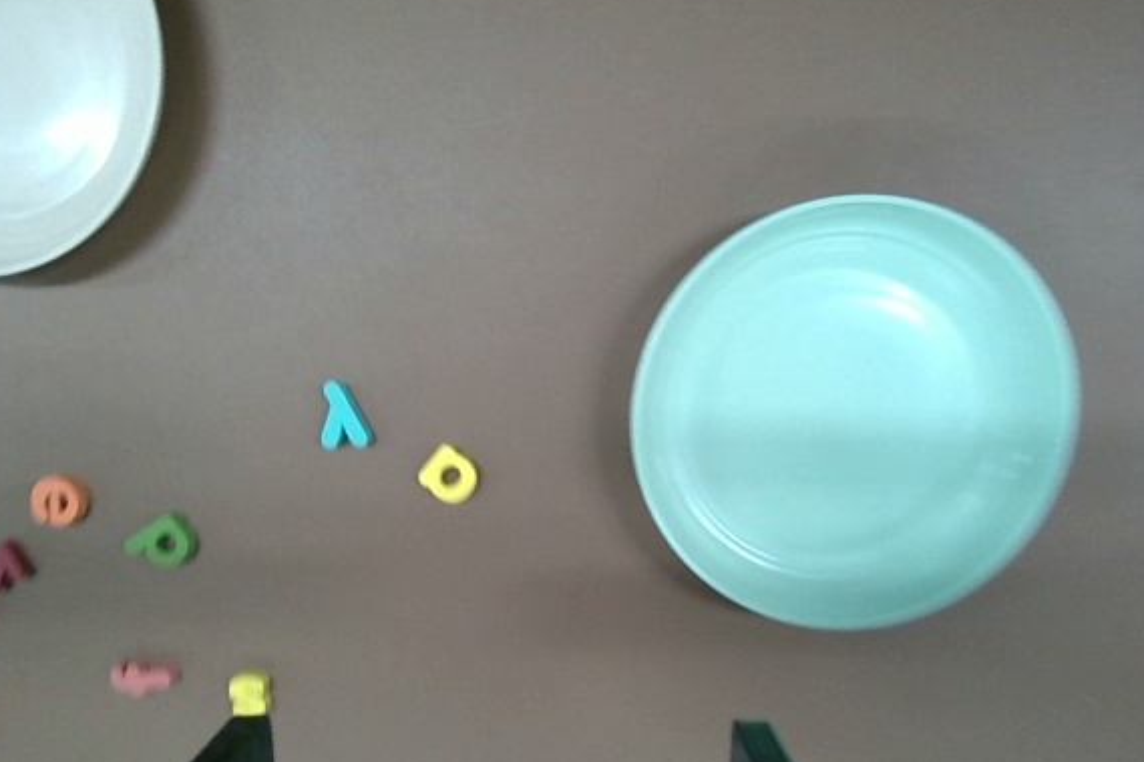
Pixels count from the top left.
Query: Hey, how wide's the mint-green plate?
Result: 20.1 centimetres.
